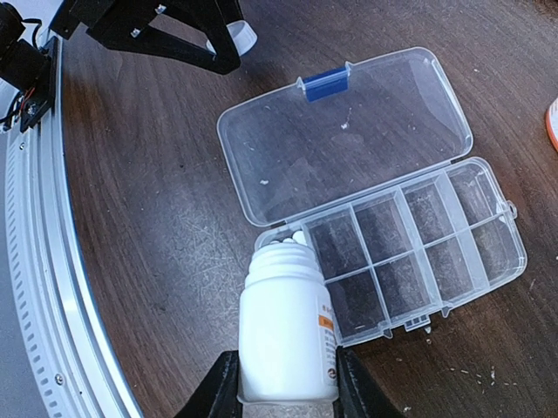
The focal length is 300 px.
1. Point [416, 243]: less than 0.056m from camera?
no
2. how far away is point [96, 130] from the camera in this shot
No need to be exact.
The camera is 23cm from point [96, 130].
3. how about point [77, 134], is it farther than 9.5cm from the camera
yes
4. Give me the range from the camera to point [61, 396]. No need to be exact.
Around 17cm.
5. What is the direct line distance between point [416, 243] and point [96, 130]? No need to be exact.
They're about 27cm apart.
